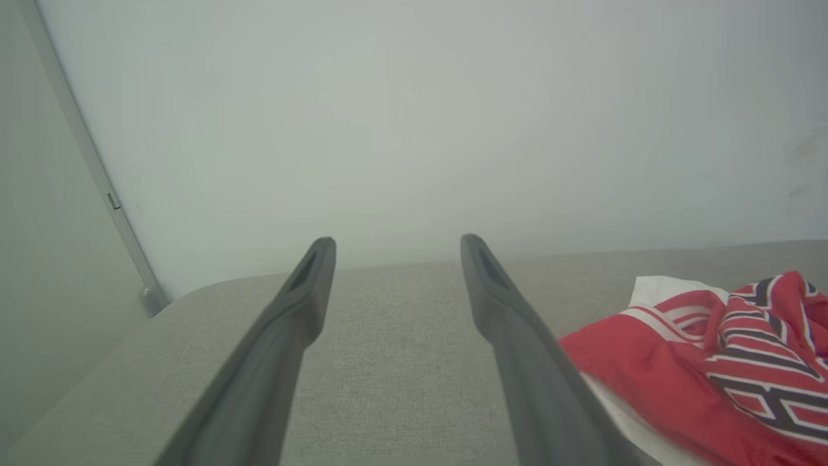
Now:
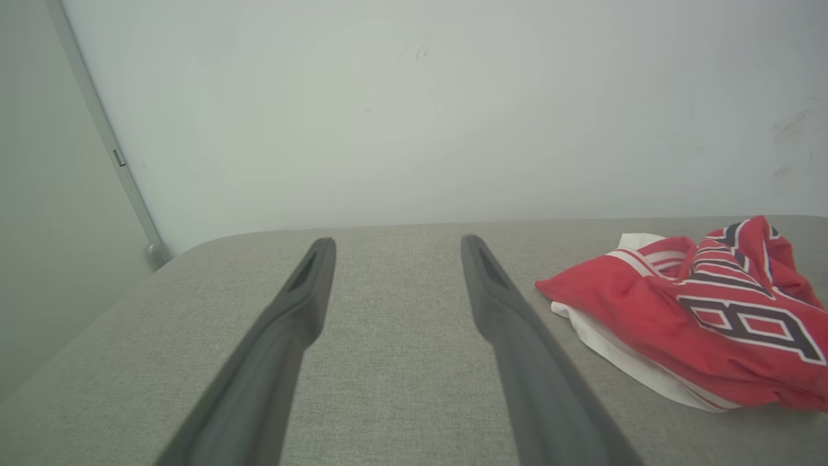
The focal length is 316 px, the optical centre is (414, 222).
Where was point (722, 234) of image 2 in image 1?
[751, 291]
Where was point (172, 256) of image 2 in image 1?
[170, 300]
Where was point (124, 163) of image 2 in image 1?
[118, 206]
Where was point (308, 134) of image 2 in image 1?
[303, 172]
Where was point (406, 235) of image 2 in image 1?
[404, 280]
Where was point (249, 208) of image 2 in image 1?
[245, 248]
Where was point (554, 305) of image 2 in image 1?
hidden
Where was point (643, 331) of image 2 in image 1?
[671, 416]
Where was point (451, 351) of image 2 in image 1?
[452, 432]
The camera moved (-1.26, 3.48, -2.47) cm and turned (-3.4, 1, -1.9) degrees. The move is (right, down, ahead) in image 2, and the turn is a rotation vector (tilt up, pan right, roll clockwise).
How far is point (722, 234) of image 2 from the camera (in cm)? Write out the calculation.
In image 1: (751, 291)
Lens distortion: too large to triangulate
Depth by eye ≈ 24.4 cm
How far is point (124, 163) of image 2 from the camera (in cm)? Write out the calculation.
In image 1: (118, 206)
Lens distortion: too large to triangulate
Depth by eye ≈ 67.2 cm
